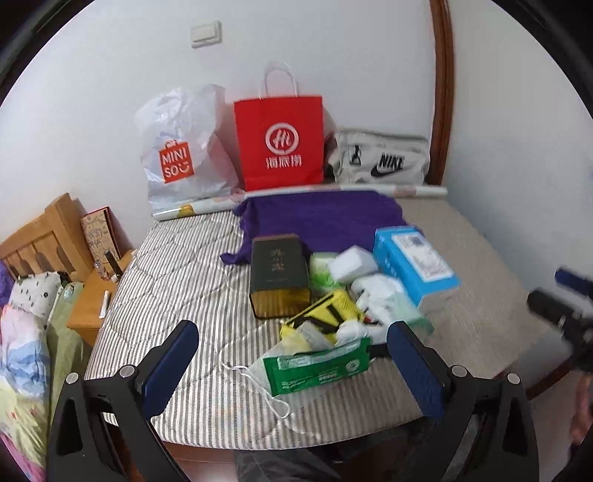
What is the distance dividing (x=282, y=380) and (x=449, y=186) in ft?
2.922

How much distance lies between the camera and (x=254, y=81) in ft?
1.665

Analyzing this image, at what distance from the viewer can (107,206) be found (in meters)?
0.639

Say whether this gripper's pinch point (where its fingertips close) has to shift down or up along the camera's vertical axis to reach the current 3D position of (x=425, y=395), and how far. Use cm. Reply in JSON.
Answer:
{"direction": "down", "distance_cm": 1.8}

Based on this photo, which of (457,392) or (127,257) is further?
(127,257)

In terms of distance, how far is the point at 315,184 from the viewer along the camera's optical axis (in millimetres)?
635

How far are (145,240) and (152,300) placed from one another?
21.8 cm

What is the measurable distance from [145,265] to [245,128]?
1.338 feet

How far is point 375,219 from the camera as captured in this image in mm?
493

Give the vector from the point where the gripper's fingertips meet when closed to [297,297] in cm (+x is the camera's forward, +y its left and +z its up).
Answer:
(16.4, -0.6, -1.7)

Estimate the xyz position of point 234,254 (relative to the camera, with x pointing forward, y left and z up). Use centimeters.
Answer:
(40.8, 10.7, 0.5)

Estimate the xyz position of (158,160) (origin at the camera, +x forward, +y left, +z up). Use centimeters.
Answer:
(46.7, 34.2, 24.7)

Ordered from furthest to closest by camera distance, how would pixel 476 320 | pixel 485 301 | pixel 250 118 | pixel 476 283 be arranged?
pixel 250 118, pixel 476 283, pixel 485 301, pixel 476 320

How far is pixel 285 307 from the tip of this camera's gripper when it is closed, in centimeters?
17.9

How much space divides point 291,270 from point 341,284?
87 millimetres

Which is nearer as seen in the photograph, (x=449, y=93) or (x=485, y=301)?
(x=485, y=301)

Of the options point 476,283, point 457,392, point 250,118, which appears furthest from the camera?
point 250,118

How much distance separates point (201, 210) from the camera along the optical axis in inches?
21.45

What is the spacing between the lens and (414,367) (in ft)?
0.251

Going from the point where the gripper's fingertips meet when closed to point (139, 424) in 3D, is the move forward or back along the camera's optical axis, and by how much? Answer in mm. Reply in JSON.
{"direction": "back", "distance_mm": 90}

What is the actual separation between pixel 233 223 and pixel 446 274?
45.1 centimetres

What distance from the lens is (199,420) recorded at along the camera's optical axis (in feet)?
0.667

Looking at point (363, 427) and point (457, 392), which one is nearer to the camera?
point (457, 392)

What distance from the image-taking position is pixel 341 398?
0.748 feet

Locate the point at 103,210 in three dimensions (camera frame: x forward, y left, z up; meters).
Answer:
(0.616, 0.705, 0.175)

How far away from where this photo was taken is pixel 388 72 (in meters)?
0.518

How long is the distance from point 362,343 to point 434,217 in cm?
47.1
